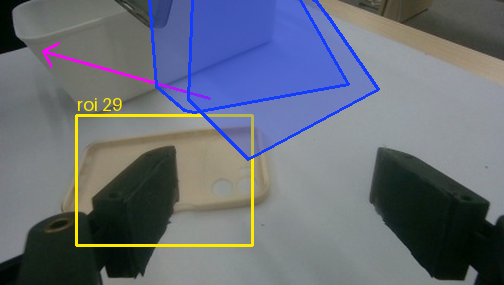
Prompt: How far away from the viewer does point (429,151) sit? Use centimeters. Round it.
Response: 23 centimeters

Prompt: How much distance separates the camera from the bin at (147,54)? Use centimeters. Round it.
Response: 27 centimeters

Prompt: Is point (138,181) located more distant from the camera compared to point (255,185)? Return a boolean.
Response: false

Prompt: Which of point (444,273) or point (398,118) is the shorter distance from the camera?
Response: point (444,273)

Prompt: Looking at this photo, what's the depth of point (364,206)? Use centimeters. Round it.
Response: 20 centimeters

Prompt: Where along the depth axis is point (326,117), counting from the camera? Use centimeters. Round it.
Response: 26 centimeters

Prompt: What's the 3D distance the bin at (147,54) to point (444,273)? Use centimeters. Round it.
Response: 29 centimeters

